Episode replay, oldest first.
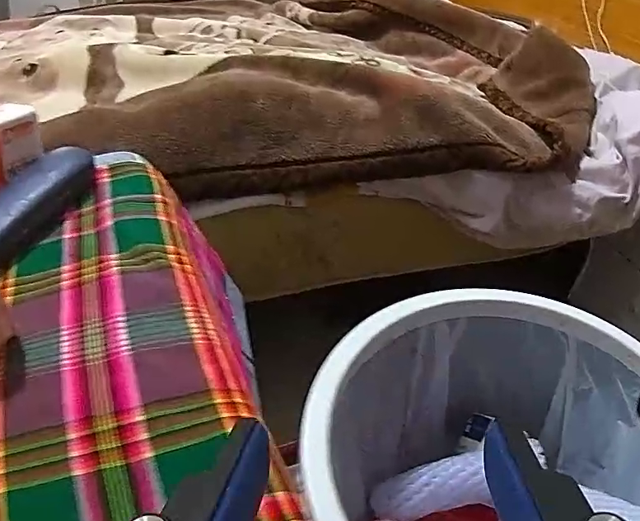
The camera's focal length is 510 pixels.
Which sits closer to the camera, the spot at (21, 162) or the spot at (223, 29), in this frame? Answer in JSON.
{"value": "spot at (21, 162)"}

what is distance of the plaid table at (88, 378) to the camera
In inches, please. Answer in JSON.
{"value_in": 9.3}

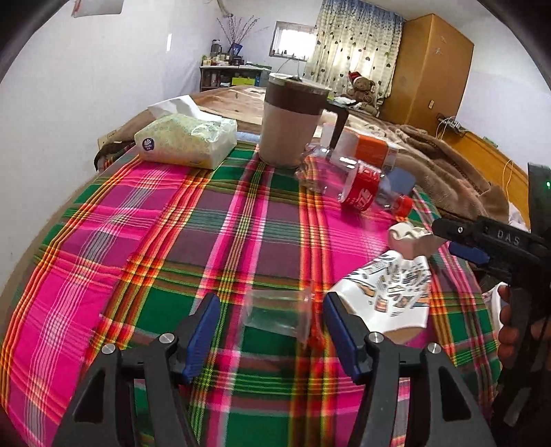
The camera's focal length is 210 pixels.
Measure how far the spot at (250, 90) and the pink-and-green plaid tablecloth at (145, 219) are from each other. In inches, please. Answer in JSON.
{"value_in": 58.3}

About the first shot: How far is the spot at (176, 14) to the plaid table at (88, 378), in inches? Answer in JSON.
{"value_in": 62.0}

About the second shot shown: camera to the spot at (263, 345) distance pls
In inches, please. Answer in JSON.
{"value_in": 5.0}

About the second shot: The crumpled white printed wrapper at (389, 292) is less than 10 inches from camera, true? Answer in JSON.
{"value": true}

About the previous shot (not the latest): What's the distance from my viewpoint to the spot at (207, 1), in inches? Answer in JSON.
{"value_in": 66.1}

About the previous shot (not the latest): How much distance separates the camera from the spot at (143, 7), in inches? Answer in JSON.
{"value_in": 61.3}

